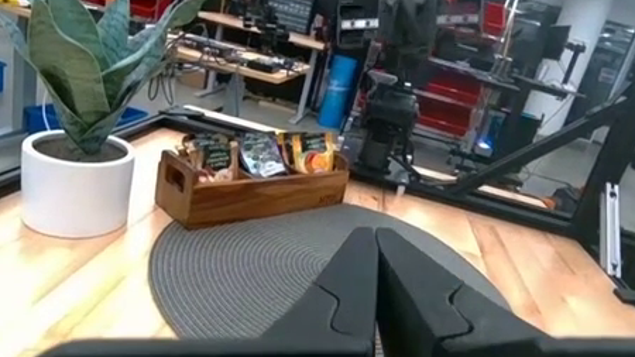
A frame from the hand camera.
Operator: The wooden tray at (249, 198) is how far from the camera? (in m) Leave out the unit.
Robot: 0.525
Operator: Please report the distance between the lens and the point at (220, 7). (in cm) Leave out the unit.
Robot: 473.7
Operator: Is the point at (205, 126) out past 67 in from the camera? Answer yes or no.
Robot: No.
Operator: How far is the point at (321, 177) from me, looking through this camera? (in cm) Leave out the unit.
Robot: 60.4
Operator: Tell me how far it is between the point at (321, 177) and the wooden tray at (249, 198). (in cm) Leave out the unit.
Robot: 11.7
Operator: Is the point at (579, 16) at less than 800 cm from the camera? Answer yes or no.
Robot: Yes.
